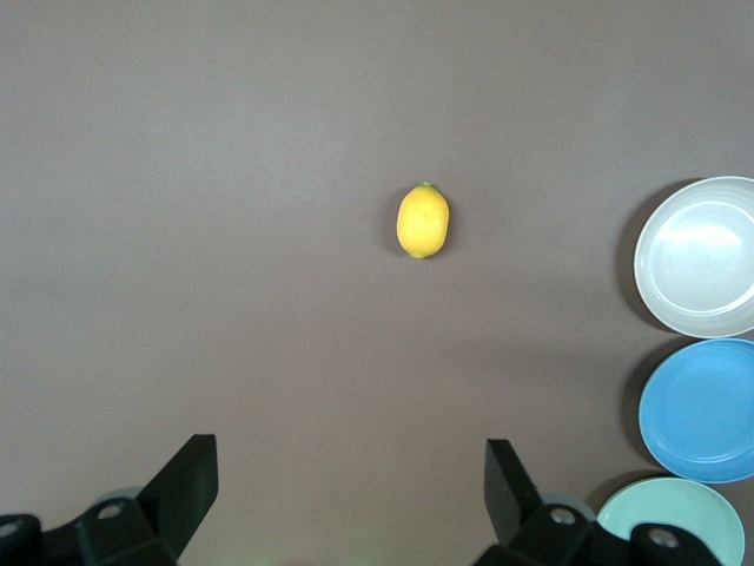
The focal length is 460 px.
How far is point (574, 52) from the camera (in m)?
0.549
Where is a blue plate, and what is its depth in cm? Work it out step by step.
Pixel: (698, 397)
Opposite edges: (696, 343), (696, 480)
Apparent size = 480 − 343 = 137 px
Physical size ≈ 18.8 cm
Depth = focal length × physical size ÷ apparent size = 460 × 18.8 ÷ 137 = 63.1 cm
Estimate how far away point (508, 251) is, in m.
0.594
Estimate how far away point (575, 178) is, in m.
0.573
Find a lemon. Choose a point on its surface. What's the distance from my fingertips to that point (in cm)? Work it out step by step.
Where the fingertips would meet: at (352, 460), depth ≈ 16.4 cm
Lemon: at (425, 212), depth ≈ 54.0 cm
Ahead = object depth − fingertip depth = 54.0 − 16.4 = 37.6 cm
Right of the fingertips ≈ 6.4 cm
Down from the fingertips ≈ -15.1 cm
Straight-line distance = √(ahead² + right² + down²) = √(37.6² + 6.4² + (-15.1)²) = 41.0 cm
